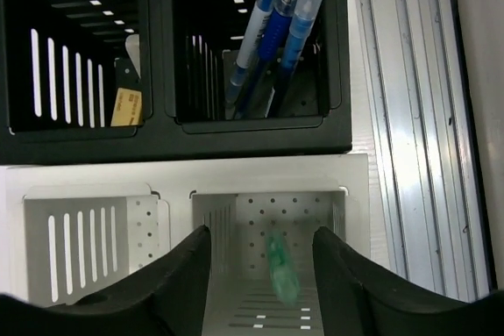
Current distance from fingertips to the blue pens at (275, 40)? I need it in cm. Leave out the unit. 10.9
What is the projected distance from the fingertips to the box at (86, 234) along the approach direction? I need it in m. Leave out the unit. 0.046
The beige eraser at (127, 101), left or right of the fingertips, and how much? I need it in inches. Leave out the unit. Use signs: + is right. -4.2
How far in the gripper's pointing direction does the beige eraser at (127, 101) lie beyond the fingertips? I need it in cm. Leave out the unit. 14.4
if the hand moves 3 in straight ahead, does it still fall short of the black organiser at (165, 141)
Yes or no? No.
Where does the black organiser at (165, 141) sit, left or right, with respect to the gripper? left
